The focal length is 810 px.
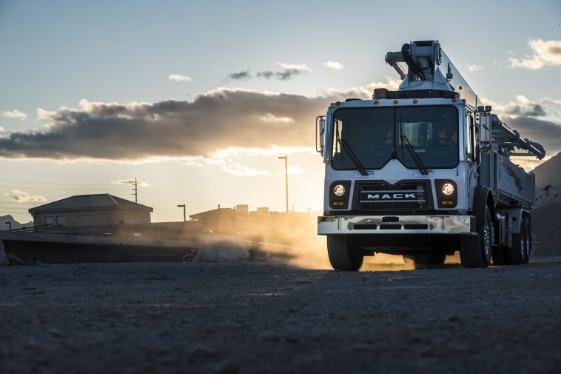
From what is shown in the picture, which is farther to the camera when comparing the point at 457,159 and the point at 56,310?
the point at 457,159

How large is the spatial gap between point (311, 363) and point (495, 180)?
15.3 m

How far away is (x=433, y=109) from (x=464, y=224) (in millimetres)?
2349

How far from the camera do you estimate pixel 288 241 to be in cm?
4891

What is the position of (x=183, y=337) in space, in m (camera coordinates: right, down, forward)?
(-0.69, 1.07, 5.75)

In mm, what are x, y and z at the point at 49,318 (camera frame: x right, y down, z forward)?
(-1988, 1136, 6953)

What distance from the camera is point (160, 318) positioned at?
6.91m

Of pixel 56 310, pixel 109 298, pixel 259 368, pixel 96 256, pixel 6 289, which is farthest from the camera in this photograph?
pixel 96 256

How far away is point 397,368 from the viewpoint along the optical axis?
4.53m

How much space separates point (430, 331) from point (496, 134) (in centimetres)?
1645

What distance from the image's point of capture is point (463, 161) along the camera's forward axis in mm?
15703

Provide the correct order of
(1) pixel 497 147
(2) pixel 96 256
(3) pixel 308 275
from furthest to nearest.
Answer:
(2) pixel 96 256
(1) pixel 497 147
(3) pixel 308 275

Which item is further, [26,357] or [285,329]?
[285,329]

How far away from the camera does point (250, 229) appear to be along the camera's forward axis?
213 feet

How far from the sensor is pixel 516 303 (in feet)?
27.5

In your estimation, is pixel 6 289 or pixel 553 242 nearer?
pixel 6 289

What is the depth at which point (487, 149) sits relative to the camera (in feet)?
53.9

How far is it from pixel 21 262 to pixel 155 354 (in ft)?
83.9

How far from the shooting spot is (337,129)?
52.7 feet

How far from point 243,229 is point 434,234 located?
5283 cm

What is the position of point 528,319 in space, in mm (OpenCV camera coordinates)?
(2111, 1126, 6855)

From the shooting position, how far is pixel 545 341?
18.4ft

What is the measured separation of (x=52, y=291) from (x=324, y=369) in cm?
757
